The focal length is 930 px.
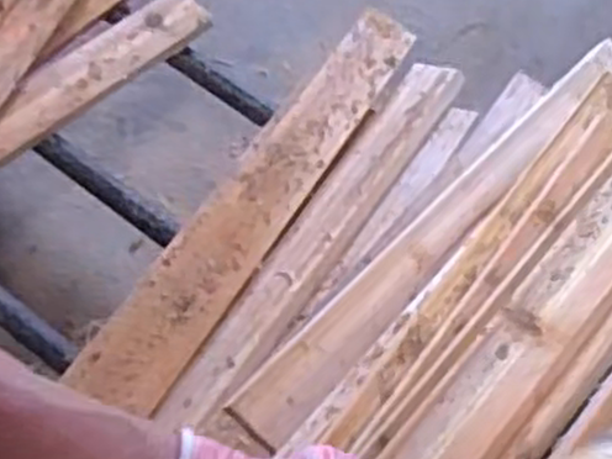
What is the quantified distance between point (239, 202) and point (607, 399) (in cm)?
44.2

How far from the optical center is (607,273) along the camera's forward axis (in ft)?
2.049

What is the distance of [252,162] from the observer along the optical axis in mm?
942

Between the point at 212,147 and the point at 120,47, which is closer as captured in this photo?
the point at 120,47

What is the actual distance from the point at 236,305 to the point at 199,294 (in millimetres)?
37

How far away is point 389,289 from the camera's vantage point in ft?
2.390

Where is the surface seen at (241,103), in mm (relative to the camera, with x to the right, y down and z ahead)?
(-73, -150, 1162)

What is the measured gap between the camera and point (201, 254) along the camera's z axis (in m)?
0.889

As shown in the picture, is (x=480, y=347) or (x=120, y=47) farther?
(x=120, y=47)

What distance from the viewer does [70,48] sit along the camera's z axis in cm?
119.8

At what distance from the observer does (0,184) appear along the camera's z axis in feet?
4.314

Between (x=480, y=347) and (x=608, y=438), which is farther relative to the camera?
(x=480, y=347)

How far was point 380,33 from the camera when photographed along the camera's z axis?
1.008 m

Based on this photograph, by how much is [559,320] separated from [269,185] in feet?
1.287

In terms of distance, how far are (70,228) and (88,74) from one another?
9.14 inches

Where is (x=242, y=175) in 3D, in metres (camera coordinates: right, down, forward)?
(-0.059, -0.051, 0.937)

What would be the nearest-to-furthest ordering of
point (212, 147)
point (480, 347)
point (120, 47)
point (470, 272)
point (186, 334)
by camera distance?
point (480, 347)
point (470, 272)
point (186, 334)
point (120, 47)
point (212, 147)

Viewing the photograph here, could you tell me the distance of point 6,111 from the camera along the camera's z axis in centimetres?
110.6

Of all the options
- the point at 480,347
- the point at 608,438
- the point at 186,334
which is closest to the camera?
the point at 608,438

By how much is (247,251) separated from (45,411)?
512mm

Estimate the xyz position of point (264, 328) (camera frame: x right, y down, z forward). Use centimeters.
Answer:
(-3.6, 9.2, 86.5)

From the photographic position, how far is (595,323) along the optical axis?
2.011 ft

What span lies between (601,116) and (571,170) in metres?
0.059
